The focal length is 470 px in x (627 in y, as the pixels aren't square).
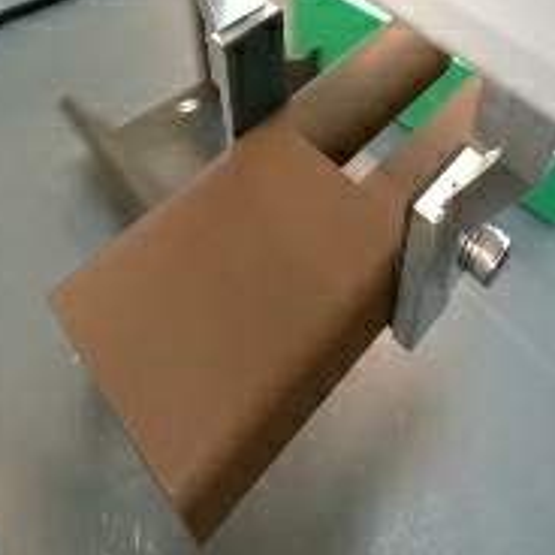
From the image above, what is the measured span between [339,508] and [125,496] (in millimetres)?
95

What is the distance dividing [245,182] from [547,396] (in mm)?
180

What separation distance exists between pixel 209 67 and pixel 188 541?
0.25 meters

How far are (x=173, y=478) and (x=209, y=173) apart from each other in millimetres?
71

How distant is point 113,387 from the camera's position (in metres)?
0.11

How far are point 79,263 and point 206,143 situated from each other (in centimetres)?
10.0

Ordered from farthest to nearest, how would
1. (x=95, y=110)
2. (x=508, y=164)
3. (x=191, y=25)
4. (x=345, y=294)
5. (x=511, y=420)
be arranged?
(x=191, y=25) → (x=95, y=110) → (x=511, y=420) → (x=345, y=294) → (x=508, y=164)

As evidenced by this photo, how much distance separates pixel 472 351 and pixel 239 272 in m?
0.16

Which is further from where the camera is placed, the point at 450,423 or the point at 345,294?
the point at 450,423

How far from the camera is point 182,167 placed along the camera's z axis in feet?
1.02

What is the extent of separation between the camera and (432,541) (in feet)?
0.63

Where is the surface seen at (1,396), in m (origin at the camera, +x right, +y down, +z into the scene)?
(-0.135, 0.044, 0.234)

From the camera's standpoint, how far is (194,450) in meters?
0.10

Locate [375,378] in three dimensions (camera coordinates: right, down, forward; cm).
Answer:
(5.0, 3.8, 23.4)

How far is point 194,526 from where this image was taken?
0.11 metres

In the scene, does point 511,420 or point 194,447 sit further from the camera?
point 511,420

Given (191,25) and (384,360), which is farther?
(191,25)

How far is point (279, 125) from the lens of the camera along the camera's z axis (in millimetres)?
155

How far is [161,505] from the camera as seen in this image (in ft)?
0.67

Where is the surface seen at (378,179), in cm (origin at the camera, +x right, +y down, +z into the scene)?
(3.1, -2.3, 14.6)

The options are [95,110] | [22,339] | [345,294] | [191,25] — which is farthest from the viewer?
[191,25]

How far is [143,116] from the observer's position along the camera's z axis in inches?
13.33

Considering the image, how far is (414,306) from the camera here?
125 mm
